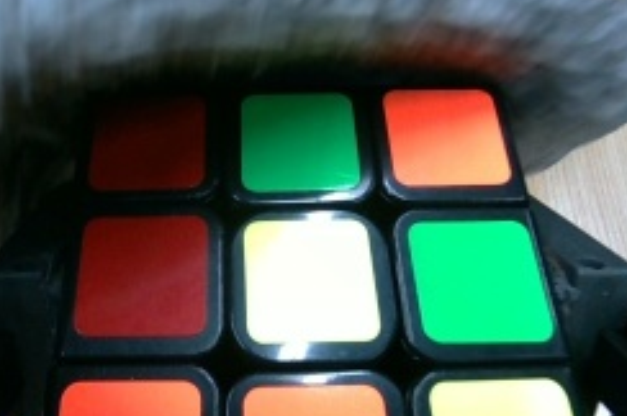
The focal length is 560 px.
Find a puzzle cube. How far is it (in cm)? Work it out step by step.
Position in the image: (301, 304)
Opposite edges: (58, 311), (554, 307)
Size in the image = √((554 − 58)² + (311 − 307)²) = 496 px
Actual size ≈ 6.3 cm
Depth = focal length × actual size ÷ size in the image = 560 × 6.3 ÷ 496 = 7.1 cm
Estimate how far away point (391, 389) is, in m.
0.07
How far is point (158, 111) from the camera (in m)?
0.08
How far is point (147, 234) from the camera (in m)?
0.08
